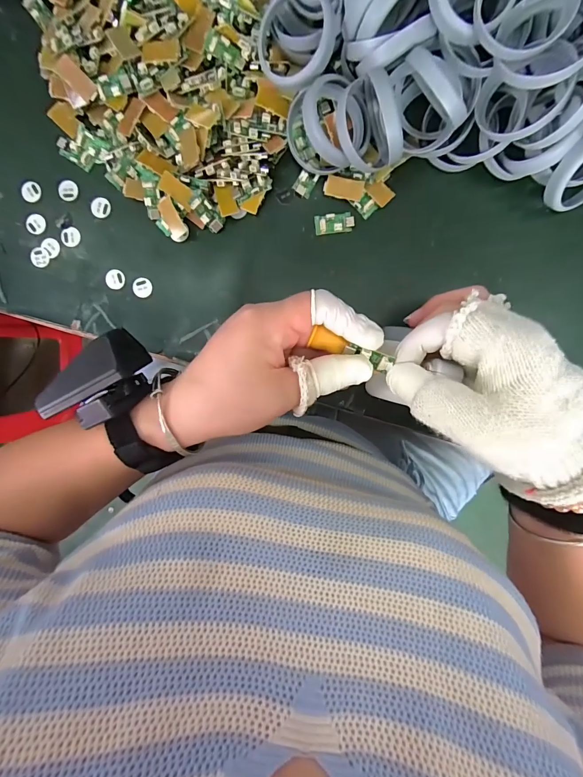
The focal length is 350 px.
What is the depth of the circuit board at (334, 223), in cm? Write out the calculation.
Edge pixels: (314, 226), (354, 221)
Real span ≈ 3.5 cm
Apparent span = √((354 - 314)² + (226 - 221)²) = 40 px
Depth = focal length × real span / apparent span = 350 × 3.5 / 40 = 30.6 cm
